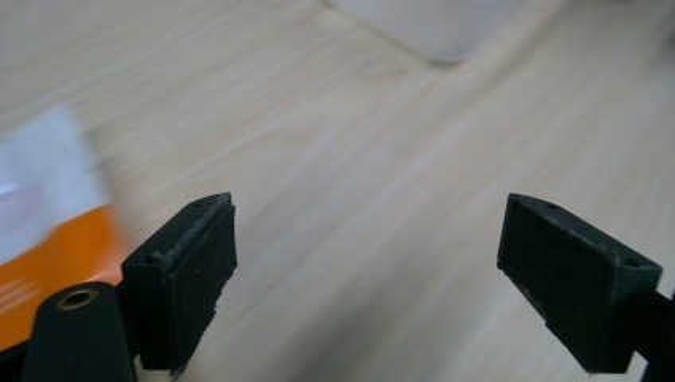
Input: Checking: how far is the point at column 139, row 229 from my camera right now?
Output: It's roughly 0.169 metres from the lens.
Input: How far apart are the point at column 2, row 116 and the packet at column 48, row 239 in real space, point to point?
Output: Straight line: 0.122 metres.
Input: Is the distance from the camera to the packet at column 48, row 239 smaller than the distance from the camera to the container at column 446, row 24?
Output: yes
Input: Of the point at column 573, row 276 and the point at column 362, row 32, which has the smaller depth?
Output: It looks like the point at column 573, row 276 is nearer.
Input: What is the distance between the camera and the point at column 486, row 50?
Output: I'd estimate 0.233 metres.
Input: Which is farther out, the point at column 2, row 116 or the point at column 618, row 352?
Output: The point at column 2, row 116.
